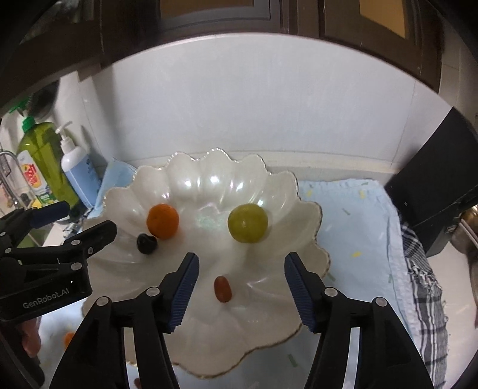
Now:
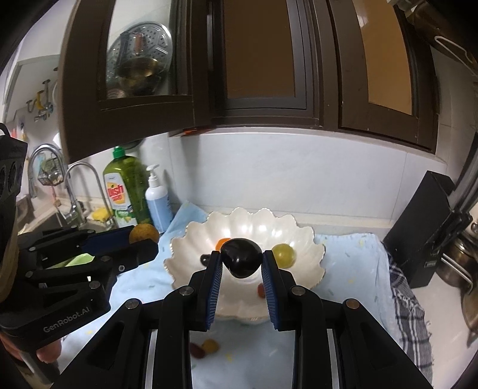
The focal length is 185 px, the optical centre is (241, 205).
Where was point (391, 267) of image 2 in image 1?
[402, 228]
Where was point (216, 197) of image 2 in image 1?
[146, 145]
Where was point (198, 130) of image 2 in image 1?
[116, 62]
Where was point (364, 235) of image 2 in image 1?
[366, 183]
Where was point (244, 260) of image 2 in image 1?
moved
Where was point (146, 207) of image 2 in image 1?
[66, 181]
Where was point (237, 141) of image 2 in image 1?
[163, 57]
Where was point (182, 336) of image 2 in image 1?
on the gripper
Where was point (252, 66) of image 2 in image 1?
out of view
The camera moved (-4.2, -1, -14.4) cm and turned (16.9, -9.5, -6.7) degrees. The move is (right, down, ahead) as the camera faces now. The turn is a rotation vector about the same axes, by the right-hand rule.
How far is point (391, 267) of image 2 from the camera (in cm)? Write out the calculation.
In image 1: (402, 228)
Lens distortion: too large to triangulate
Estimated depth ~ 29.2 cm
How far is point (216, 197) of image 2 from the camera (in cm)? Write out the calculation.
In image 1: (146, 145)
Lens distortion: too large to triangulate
Estimated depth ~ 46.4 cm
